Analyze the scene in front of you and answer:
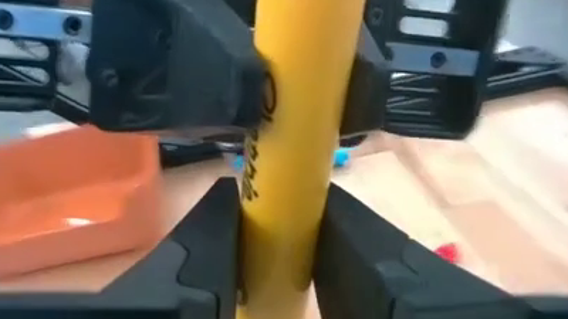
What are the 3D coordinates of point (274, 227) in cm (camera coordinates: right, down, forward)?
(-0.2, 1.3, 8.9)

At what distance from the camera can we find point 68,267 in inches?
16.60

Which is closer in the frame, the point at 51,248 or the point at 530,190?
the point at 51,248

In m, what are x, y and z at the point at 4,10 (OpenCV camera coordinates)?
(-0.084, -0.045, 0.127)

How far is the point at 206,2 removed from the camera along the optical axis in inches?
3.89

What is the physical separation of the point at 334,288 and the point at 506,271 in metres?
0.344

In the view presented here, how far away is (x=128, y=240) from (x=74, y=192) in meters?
0.136

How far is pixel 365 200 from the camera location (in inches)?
18.30

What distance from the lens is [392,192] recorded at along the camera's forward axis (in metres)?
0.472

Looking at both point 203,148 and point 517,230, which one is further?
point 203,148

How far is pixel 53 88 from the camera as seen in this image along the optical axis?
0.144 metres

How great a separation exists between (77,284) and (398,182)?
323 mm

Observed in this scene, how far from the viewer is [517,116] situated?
0.563 meters

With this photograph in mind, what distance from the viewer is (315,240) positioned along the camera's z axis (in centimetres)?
9.1

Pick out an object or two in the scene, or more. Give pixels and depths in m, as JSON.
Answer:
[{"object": "orange tray", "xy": [56, 197], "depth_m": 0.506}]

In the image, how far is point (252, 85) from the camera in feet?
0.253

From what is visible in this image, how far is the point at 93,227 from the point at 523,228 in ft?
1.206

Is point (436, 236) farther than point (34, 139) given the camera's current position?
No
